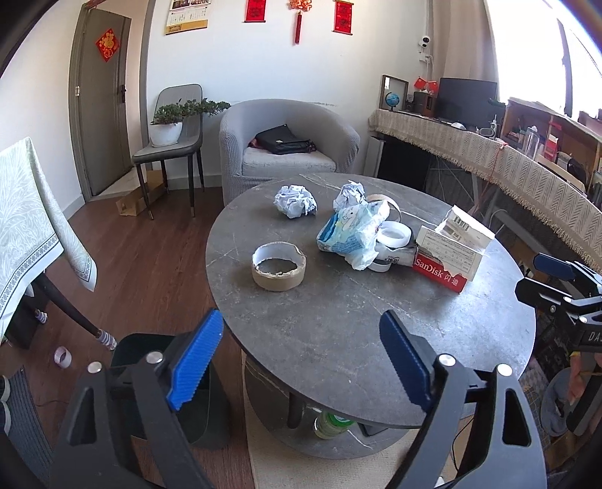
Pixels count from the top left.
the torn box seen at (447, 260) depth estimate = 20 centimeters
excess range of the point at (375, 159) relative to the point at (250, 87) = 24 centimeters
range to the point at (333, 187) = 41 centimeters
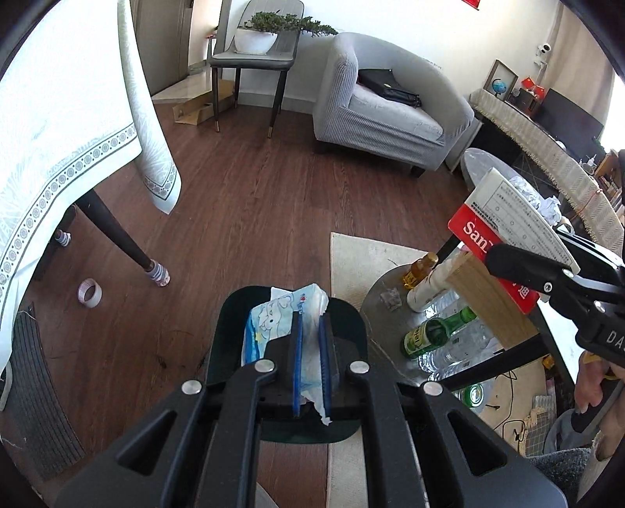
the dark bin seen at (353, 312) depth estimate = 37 centimeters
excess range of the wood floor seen at (242, 195) relative to the point at (184, 238) = 16 centimeters
range to the point at (165, 389) = 44 centimeters
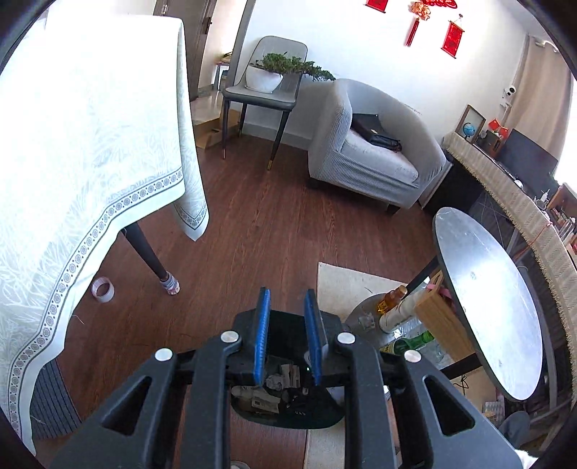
the point at (397, 160) depth estimate = 105 centimeters
range to the point at (416, 246) = 119 centimeters
